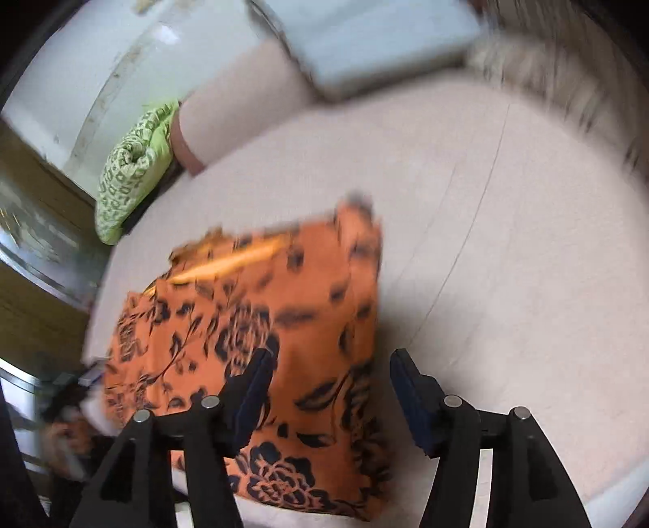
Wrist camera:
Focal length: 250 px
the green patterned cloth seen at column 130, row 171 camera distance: 45.2 cm
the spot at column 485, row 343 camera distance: 16.2 cm
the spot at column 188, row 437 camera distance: 5.7 cm
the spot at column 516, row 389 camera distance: 13.6 cm
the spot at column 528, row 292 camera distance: 15.9 cm
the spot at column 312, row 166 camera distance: 34.1 cm
